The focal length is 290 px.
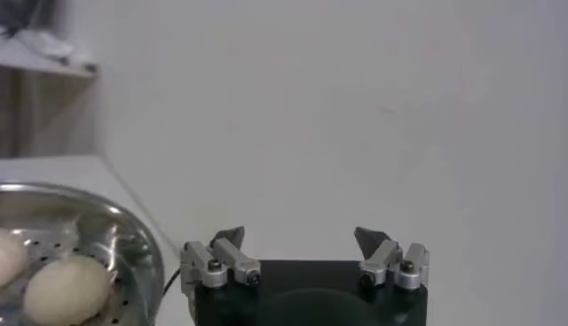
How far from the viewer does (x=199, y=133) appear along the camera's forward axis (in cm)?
54.3

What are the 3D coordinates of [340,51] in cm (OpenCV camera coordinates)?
(6.7, -14.3, 36.8)

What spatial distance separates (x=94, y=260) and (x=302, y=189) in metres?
0.270

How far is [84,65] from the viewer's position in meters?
0.791

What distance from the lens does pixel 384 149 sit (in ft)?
1.106

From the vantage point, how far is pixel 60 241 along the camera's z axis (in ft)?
1.215

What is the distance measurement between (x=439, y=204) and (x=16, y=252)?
469 mm

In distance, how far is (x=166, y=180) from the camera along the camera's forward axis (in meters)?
0.623

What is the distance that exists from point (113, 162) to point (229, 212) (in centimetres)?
44.4

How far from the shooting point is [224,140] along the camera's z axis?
19.74 inches

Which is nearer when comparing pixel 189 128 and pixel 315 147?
pixel 315 147

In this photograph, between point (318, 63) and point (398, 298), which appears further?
point (318, 63)

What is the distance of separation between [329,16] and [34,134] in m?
1.217

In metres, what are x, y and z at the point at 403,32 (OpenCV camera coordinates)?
(0.129, -0.147, 0.321)

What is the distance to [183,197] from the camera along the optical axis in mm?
591

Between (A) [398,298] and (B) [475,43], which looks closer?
(A) [398,298]

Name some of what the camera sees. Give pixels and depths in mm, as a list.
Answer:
- baozi (67,289): 297 mm

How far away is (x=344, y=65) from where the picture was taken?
0.365 m
